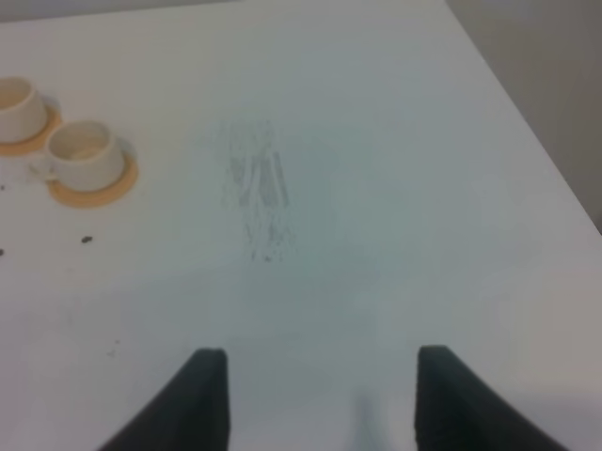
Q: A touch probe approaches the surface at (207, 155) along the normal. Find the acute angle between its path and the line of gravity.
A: About 0°
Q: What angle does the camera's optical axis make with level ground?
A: About 50°
